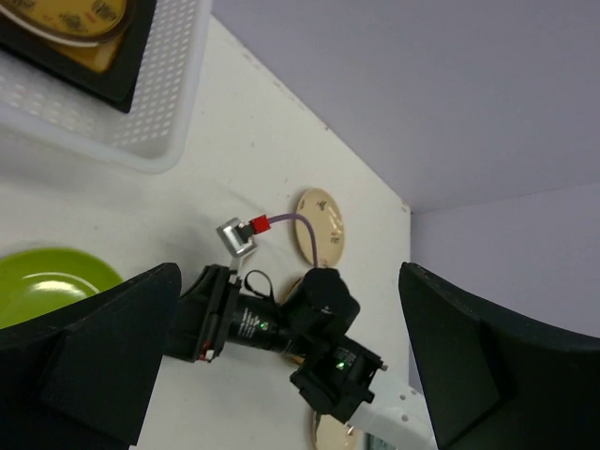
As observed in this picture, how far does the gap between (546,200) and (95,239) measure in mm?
969

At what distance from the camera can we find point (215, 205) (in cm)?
50.3

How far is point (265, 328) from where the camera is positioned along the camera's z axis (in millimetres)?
394

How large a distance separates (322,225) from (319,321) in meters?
0.349

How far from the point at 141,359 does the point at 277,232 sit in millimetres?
483

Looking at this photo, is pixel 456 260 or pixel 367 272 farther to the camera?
pixel 456 260

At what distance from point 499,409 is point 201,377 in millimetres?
430

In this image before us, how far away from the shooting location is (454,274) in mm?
971

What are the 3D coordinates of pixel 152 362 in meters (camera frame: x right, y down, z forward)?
(-0.051, 0.045, 0.124)

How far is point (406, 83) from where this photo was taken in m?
0.637

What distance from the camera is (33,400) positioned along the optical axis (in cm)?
7.0

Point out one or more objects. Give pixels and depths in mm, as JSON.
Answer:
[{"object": "green plate", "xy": [47, 281], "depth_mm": 329}, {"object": "bin", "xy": [175, 103], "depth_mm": 362}]

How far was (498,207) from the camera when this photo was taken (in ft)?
3.140

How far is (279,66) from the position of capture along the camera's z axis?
24.91 inches

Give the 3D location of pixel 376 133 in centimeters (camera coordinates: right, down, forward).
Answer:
(15.6, -20.3, 77.2)

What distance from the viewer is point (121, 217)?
0.398m

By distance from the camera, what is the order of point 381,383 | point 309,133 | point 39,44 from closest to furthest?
point 39,44 → point 381,383 → point 309,133

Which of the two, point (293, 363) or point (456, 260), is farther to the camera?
point (456, 260)
